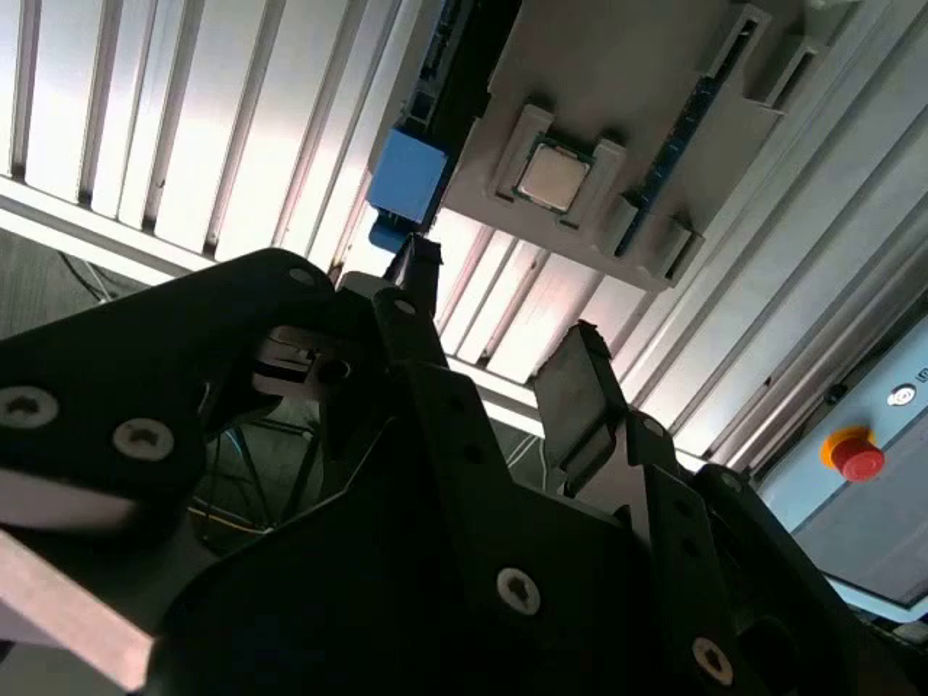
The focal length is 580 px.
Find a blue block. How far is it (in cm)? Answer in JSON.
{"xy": [411, 166], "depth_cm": 19.3}
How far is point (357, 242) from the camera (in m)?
0.374
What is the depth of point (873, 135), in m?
0.337
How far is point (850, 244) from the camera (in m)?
0.370
